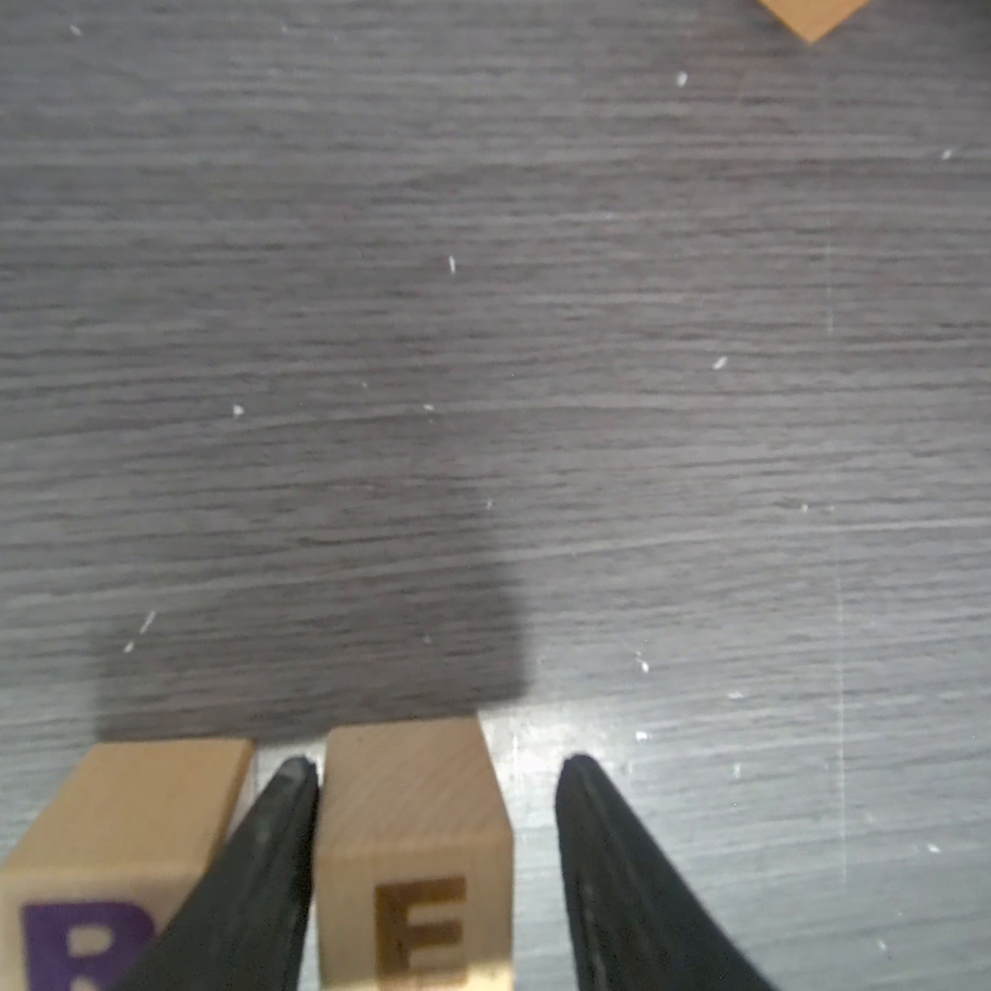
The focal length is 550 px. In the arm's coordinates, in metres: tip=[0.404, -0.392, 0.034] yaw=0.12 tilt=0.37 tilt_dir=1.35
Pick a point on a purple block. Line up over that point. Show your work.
Purple block: at (125, 920)
Where the gripper would land: (423, 794)
Offset right in the picture ≈ -0.043 m
Offset up in the picture ≈ -0.002 m
Picture right, in the arm's axes = (cos(yaw), sin(yaw)) = (cos(0.12), sin(0.12)) = (0.993, 0.120)
Picture up, in the arm's axes = (-sin(yaw), cos(yaw)) = (-0.120, 0.993)
Move = offset right × picture right + offset up × picture up = -0.043 × (0.993, 0.120) + (-0.002) × (-0.120, 0.993) = (-0.042, -0.007) m
New position = tip + move = (0.404, -0.392) + (-0.042, -0.007) = (0.362, -0.399) m
Length of the move = √((-0.042)² + (-0.007)²) = 0.043 m
Lined up already (within 0.02 m)? 0.043 ≥ 0.02, so no
